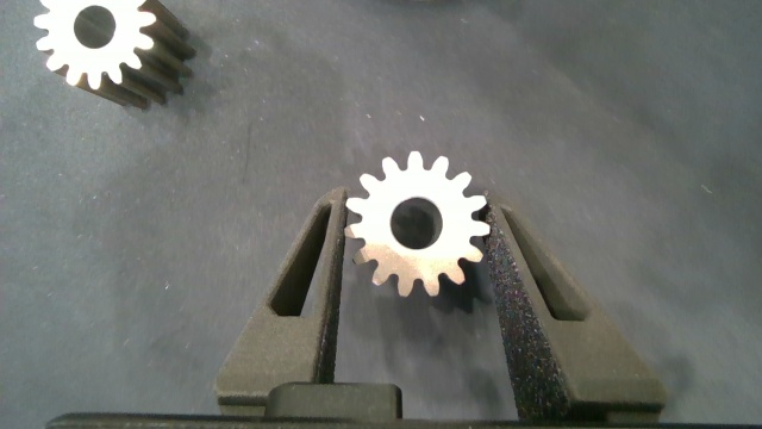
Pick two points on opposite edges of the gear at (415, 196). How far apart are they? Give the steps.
True size ≈ 3.9 cm
Opposite edges: (414, 151), (419, 278)
Size in the image = sqrt((419 - 414)^2 + (278 - 151)^2) = 127 px
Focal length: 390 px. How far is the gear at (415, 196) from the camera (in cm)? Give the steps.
Depth = focal length * true size / size in the image = 390 * 3.9 / 127 = 12.0 cm
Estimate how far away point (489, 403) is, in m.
0.149
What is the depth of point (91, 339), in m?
0.153
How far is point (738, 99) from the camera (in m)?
0.149
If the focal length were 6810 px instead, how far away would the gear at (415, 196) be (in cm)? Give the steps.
Depth = focal length * true size / size in the image = 6810 * 3.9 / 127 = 209.1 cm
